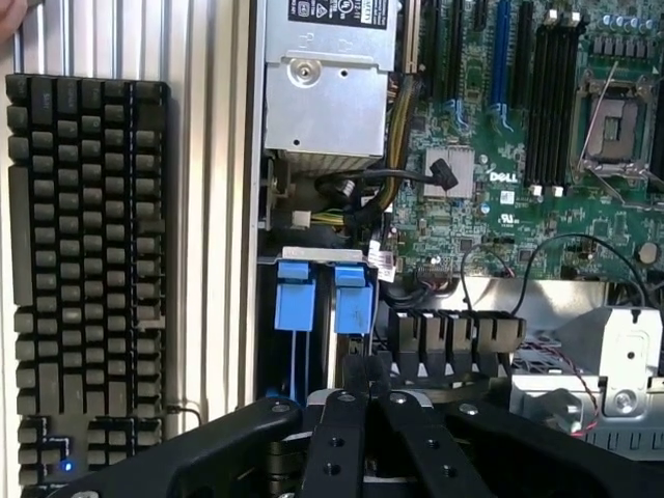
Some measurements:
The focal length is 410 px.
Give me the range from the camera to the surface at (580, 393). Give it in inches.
Roughly 12.4 inches.
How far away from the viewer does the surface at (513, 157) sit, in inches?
Roughly 14.7 inches.
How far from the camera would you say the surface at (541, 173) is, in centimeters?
Roughly 37.2 centimeters.
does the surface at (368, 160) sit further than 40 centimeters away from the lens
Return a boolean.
False
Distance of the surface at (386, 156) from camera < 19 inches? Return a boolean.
True
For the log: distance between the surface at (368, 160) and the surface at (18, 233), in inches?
Roughly 11.8 inches.
